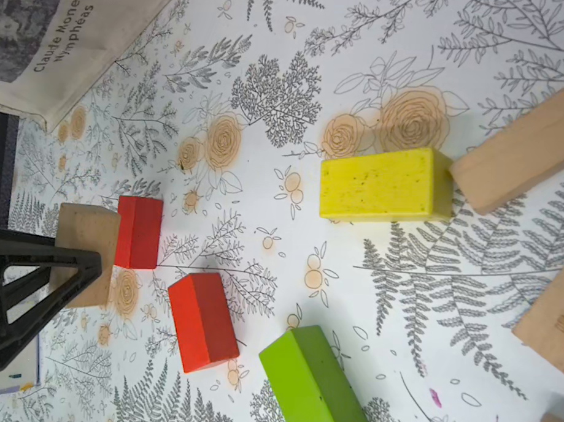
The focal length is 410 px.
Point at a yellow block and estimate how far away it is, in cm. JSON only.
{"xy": [397, 186], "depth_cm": 19.6}
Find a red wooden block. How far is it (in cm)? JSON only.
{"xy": [200, 313], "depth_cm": 28.7}
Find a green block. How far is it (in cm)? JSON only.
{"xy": [323, 413], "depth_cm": 21.2}
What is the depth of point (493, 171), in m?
0.184
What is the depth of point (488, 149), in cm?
18.6
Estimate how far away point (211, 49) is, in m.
0.343
